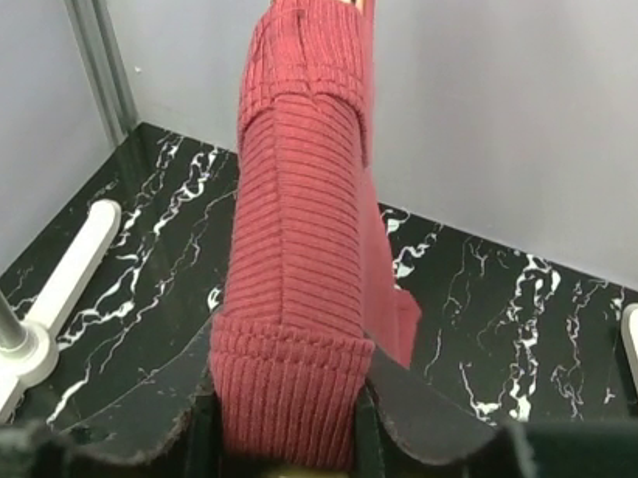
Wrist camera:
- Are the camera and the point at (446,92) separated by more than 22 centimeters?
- Yes
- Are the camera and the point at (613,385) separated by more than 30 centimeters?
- Yes
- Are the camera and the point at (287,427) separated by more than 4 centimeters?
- Yes
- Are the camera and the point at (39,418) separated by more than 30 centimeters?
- Yes
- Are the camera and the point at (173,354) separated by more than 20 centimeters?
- Yes
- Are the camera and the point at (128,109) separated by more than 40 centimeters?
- Yes
